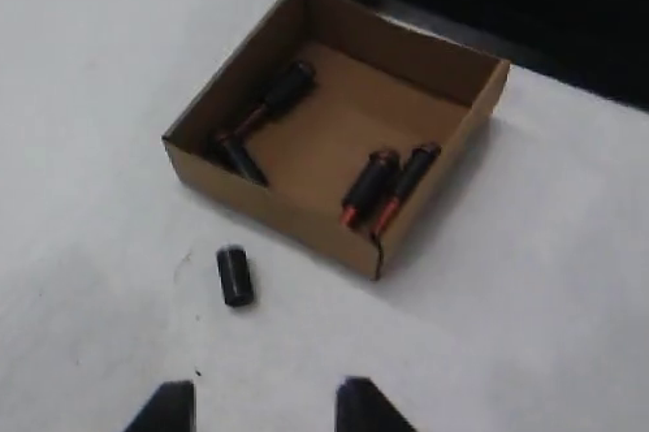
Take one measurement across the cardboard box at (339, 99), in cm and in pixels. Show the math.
True size: about 14.7 cm
Endpoints: (275, 228), (381, 18)
Apparent size = sqrt((381 - 275)^2 + (228 - 18)^2) = 235 px
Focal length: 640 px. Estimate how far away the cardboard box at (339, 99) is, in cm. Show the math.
Depth = focal length * true size / apparent size = 640 * 14.7 / 235 = 40.0 cm
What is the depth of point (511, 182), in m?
0.396
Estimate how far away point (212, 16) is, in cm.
46.1
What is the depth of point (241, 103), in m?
0.412
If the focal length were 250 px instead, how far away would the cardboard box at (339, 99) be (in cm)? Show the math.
Depth = focal length * true size / apparent size = 250 * 14.7 / 235 = 15.6 cm
